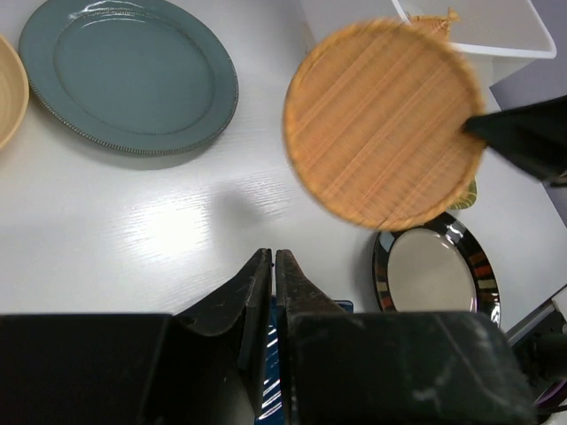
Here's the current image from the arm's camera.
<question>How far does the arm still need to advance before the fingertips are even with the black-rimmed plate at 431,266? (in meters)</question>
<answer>0.165 m</answer>
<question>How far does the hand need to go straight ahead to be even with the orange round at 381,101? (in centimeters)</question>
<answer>17.8 cm</answer>
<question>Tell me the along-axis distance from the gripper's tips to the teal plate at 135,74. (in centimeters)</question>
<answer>28.1 cm</answer>
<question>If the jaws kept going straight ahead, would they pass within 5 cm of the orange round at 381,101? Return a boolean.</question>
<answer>False</answer>
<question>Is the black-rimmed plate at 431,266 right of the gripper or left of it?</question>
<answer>Right</answer>
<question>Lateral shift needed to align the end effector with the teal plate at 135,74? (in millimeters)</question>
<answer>Left: 160 mm</answer>
